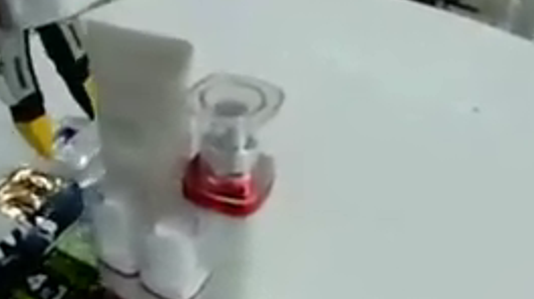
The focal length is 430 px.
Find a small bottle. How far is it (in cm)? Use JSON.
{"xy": [174, 273], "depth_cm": 18.1}
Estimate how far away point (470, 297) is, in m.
0.283
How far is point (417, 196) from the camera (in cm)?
37.6
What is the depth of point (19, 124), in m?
0.317
